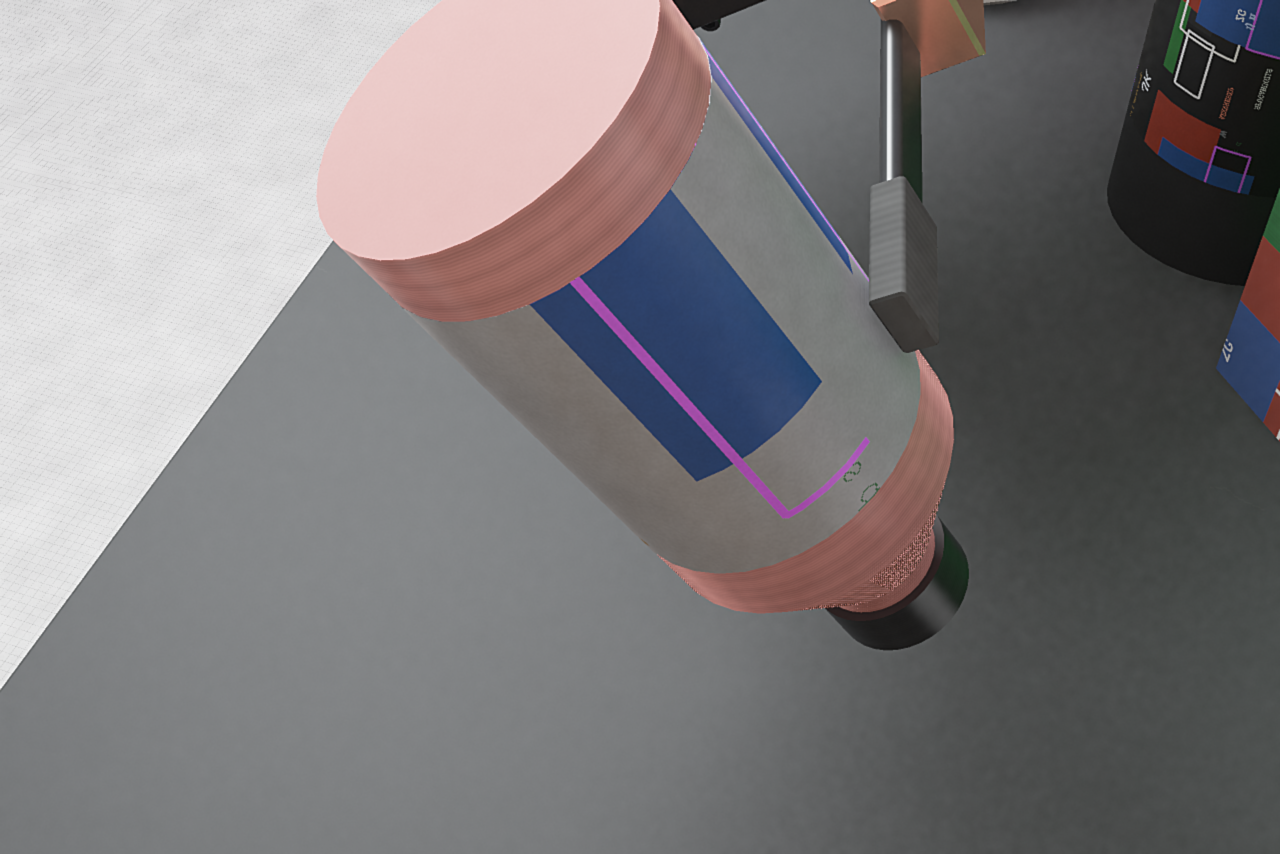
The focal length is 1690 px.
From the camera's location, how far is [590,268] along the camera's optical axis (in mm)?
240

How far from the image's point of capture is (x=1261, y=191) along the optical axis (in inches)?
22.42

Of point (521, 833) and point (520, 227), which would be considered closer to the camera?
point (520, 227)

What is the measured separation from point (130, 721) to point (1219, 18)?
39.5 centimetres

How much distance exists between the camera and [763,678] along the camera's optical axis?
485 millimetres

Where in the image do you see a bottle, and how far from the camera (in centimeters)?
[653,303], 24.8 centimeters

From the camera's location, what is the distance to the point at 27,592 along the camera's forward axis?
1.449 metres

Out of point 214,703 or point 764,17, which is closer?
point 214,703

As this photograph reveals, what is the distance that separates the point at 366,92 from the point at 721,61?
438 millimetres

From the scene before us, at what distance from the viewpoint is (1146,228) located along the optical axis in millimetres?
607

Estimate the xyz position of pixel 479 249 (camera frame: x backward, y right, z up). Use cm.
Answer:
(-23.5, -2.2, 2.5)

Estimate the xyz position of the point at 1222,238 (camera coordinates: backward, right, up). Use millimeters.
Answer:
(-588, 202, 65)

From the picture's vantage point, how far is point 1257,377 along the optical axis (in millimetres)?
550

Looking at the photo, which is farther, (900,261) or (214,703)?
(214,703)

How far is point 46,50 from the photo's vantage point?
199.7cm

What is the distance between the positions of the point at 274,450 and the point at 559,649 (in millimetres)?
122

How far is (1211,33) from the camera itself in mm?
543

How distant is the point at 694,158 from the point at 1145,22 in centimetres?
52.8
